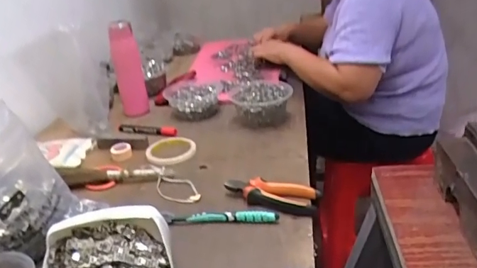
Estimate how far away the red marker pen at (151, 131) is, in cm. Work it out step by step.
Edges: (118, 128), (177, 132)
Real size across the view ≈ 12.9 cm
Size in pixels = √((177 - 118)² + (132 - 128)²) = 59 px
Focal length ≈ 440 px
Depth = focal length × real size / size in pixels = 440 × 12.9 / 59 = 96.2 cm
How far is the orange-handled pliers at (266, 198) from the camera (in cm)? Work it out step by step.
Edges: (225, 187), (315, 207)
Real size across the view ≈ 14.5 cm
Size in pixels = √((315 - 225)² + (207 - 187)²) = 92 px
Depth = focal length × real size / size in pixels = 440 × 14.5 / 92 = 69.3 cm
